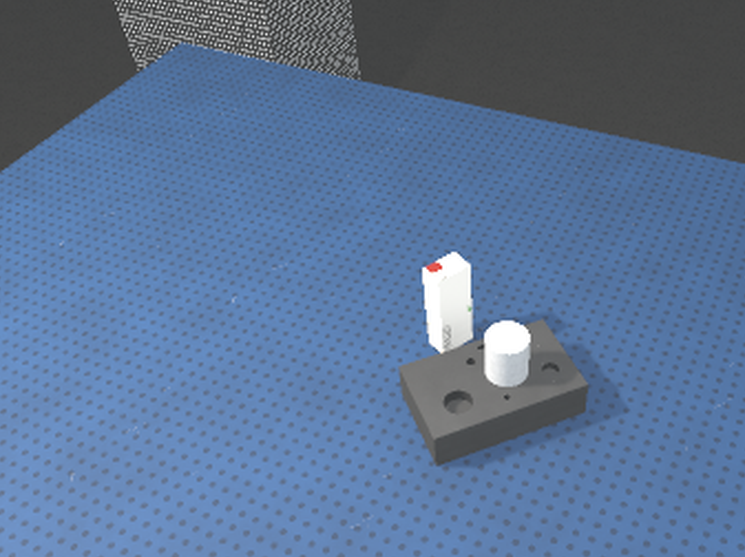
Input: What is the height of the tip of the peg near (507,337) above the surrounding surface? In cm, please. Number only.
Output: 4.3
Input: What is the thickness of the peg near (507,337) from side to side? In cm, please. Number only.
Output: 3.9
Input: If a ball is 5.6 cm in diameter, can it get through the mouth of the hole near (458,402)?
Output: no
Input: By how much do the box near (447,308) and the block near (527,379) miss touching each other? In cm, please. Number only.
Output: 2.9
